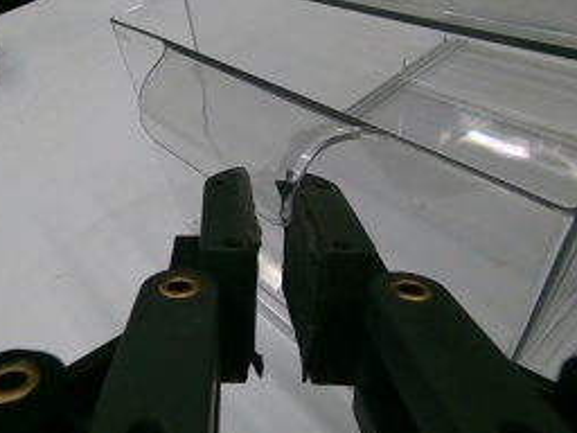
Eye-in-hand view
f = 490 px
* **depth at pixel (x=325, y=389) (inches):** 6.9
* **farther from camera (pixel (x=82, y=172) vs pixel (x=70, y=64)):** pixel (x=70, y=64)
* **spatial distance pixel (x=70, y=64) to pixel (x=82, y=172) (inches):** 6.2
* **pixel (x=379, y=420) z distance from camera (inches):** 2.9
